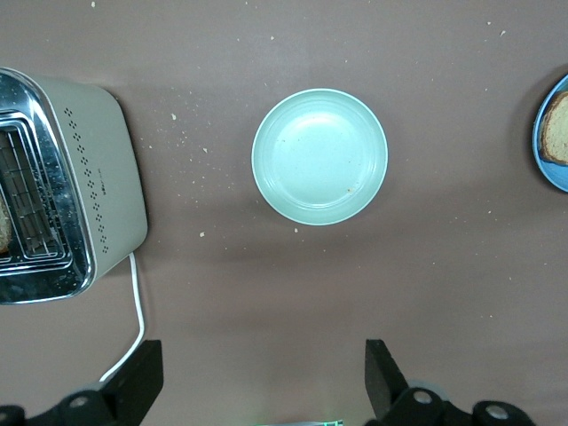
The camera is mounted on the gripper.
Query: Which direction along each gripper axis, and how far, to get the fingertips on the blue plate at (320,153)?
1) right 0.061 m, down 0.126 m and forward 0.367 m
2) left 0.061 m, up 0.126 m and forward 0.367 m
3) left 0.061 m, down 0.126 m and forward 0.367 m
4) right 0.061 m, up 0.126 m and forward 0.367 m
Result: 4)
